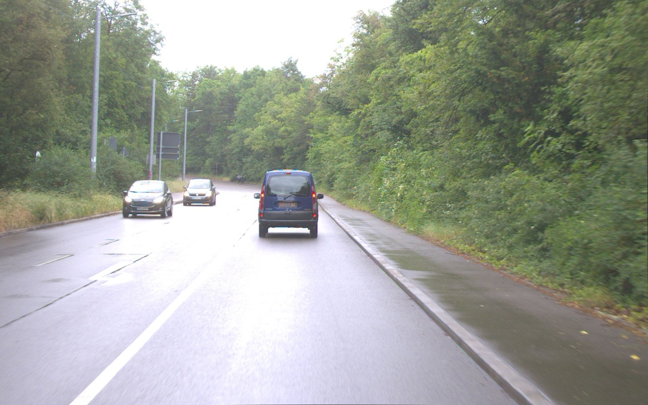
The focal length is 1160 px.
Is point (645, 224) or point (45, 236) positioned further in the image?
point (45, 236)

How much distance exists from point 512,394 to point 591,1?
1181cm

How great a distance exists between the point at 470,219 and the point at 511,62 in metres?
9.71

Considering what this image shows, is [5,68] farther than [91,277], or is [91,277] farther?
[5,68]

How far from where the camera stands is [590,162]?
1795 centimetres

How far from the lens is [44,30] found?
34355mm

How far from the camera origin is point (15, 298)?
47.7ft

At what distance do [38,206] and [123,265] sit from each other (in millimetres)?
14798

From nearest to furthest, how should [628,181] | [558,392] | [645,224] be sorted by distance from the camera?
1. [558,392]
2. [645,224]
3. [628,181]

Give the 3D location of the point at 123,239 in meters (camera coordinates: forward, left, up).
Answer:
(28.49, 4.89, -1.00)

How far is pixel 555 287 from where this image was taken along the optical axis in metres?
16.2

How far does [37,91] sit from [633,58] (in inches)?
869

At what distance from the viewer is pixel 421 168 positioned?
3935 centimetres

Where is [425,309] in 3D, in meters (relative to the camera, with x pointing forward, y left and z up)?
(14.12, -1.27, -1.35)

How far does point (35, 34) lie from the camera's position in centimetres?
3383

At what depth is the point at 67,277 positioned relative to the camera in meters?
17.6

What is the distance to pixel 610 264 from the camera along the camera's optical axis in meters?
13.7

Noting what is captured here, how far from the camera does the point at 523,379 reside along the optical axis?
8.67m

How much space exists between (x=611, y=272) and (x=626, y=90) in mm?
4160

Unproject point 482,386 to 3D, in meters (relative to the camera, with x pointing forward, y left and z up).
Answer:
(8.88, -1.24, -1.44)

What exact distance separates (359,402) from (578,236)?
7165 mm

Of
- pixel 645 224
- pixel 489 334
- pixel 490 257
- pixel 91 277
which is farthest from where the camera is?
pixel 490 257

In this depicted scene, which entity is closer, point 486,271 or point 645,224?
point 645,224
